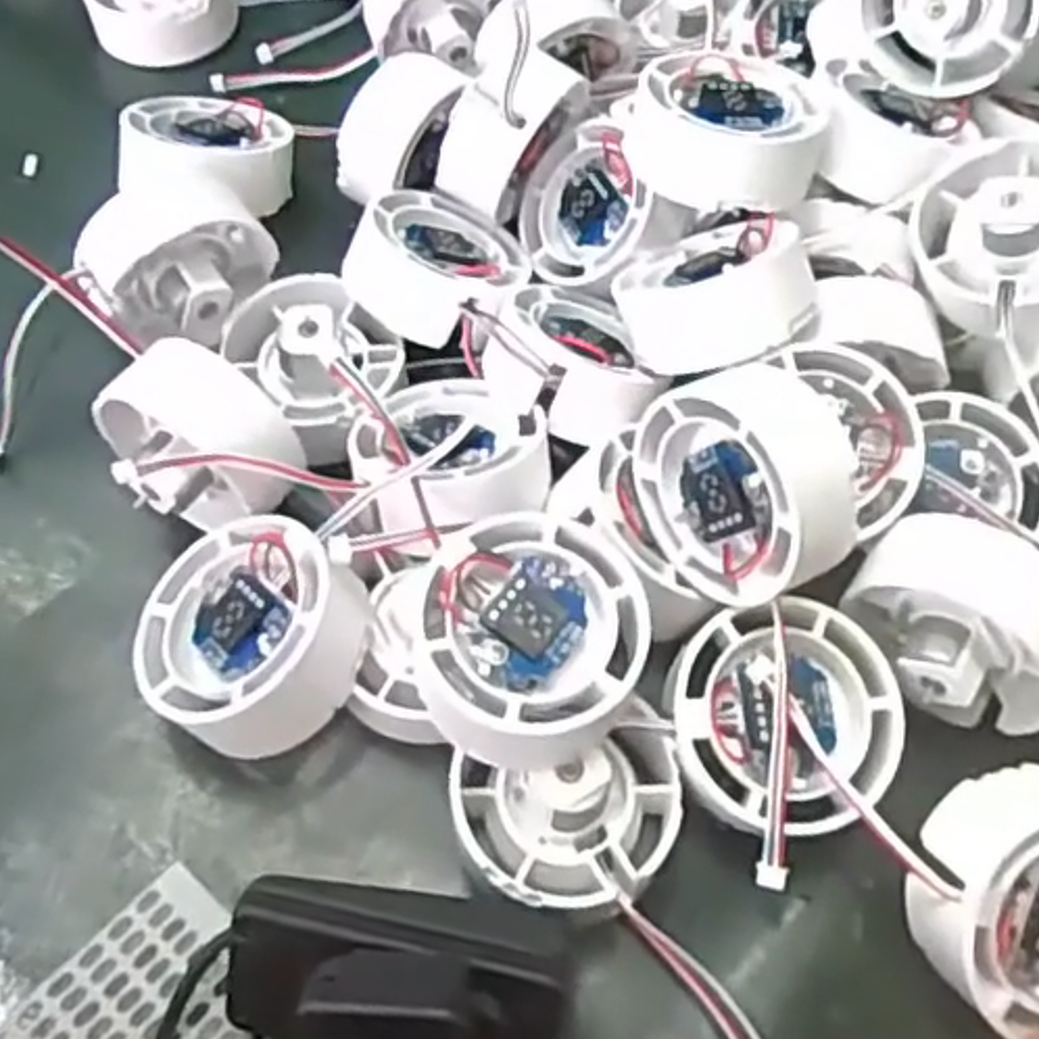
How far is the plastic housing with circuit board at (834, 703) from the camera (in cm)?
28.4
